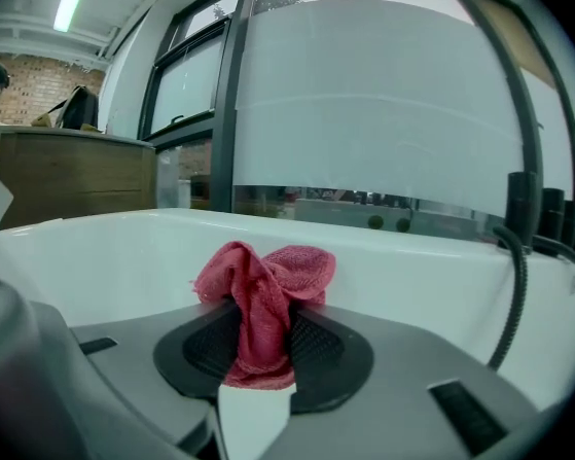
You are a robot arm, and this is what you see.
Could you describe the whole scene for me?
A gripper with a pale tip is at a reddish-pink cloth inside what looks like a white tub, with grey and black gripper parts in the foreground. Behind the tub are large dark-framed windows with frosted panes. To the left there is a wooden cabinet or counter with a dark bag on top, and a brick wall beyond it.
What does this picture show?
It shows a gripper's view of a reddish-pink cloth at its tip, in front of a white tub-like wall and large frosted windows.
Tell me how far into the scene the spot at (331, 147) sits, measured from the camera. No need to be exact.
~51 centimetres
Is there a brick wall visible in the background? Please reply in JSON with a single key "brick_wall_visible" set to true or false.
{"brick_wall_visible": true}
